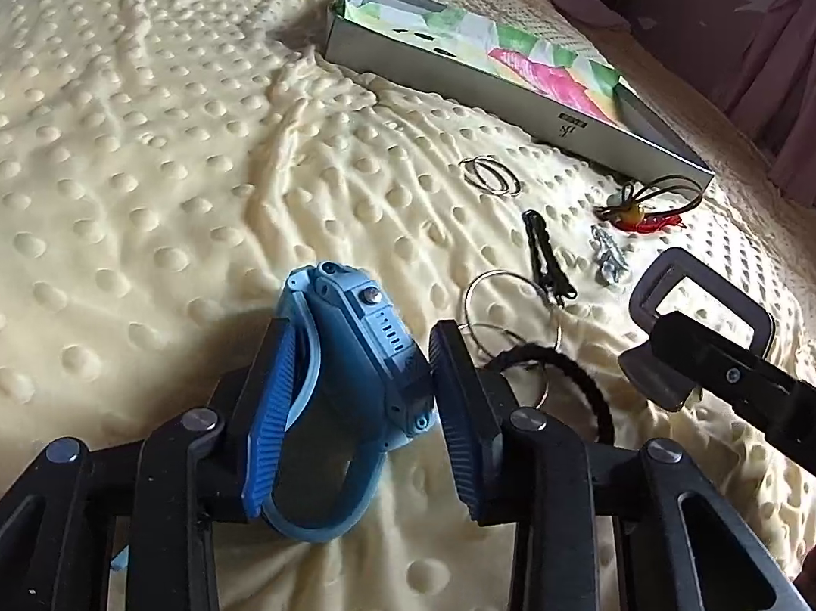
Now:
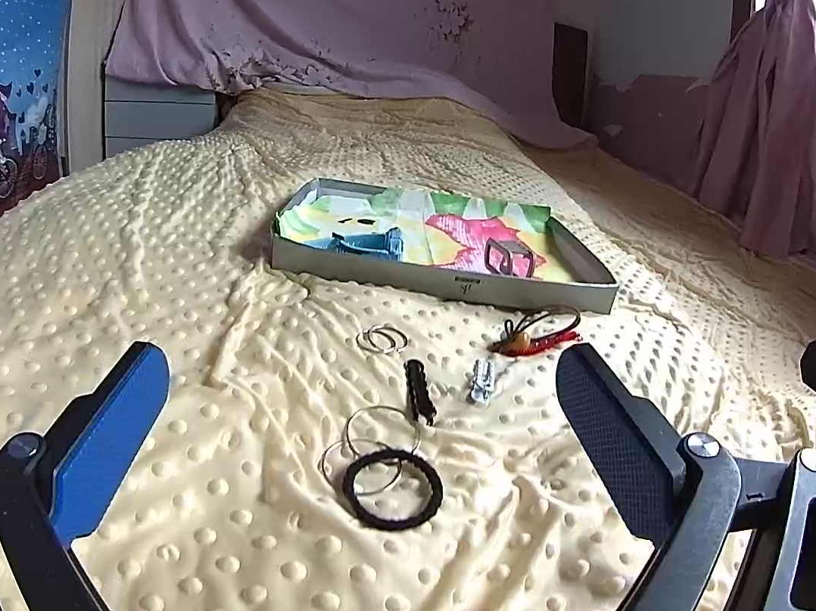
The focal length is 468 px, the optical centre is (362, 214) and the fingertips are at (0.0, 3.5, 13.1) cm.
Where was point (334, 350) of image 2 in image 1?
[437, 178]
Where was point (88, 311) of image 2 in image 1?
[61, 96]
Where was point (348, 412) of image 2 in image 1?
[465, 279]
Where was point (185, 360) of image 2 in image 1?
[209, 173]
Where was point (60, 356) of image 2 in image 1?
[6, 163]
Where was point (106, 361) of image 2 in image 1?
[82, 171]
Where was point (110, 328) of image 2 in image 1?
[92, 118]
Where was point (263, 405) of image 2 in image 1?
[342, 257]
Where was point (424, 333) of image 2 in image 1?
[533, 178]
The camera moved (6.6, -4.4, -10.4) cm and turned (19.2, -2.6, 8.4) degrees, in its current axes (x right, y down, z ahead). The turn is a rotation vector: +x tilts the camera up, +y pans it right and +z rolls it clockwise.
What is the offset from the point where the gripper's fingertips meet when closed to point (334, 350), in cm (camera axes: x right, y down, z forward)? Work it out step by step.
Match in image 1: (437, 178)
Lens distortion: small
Without the rotation = (437, 178) rotated by (-19.2, 2.6, -8.4) degrees = (467, 325)
Parallax in x = 467 - 334 = 133 px
Pixels from centre = 467 - 362 = 105 px
Depth = (focal length * move right - pixels from centre * move ahead) / parallax = (468 * 6.6 - 105 * (-10.4)) / 133 = (3088.8 - (-1092)) / 133 = 4180.8 / 133 = 31.4 cm
Right of the camera: about -1.9 cm
Down from the camera: about 9.4 cm
Offset = (right, down, depth) - fingertips = (-1.9, 9.4, 31.4) - (0.0, 3.5, 13.1) = (-1.9, 5.9, 18.3) cm
If I closed now, would that point be between the fingertips? no
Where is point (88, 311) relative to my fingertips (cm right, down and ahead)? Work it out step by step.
Match in image 1: (61, 96)
Lens distortion: too large to triangulate
Depth: about 30.1 cm
Right of the camera: about -20.5 cm
Down from the camera: about 7.3 cm
Offset = (right, down, depth) - fingertips = (-20.5, 7.3, 30.1) - (0.0, 3.5, 13.1) = (-20.5, 3.8, 17.0) cm
If I closed now, would that point be between the fingertips? no
